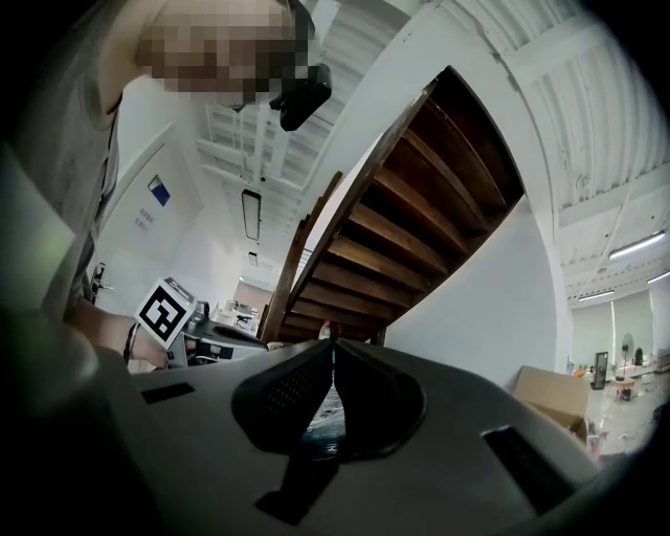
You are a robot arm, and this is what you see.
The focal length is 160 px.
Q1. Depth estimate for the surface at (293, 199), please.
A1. About 186 cm.

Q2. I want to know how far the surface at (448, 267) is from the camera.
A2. I'd estimate 133 cm.

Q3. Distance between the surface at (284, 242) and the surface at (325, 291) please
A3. roughly 198 cm

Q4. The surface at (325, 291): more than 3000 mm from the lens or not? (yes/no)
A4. No

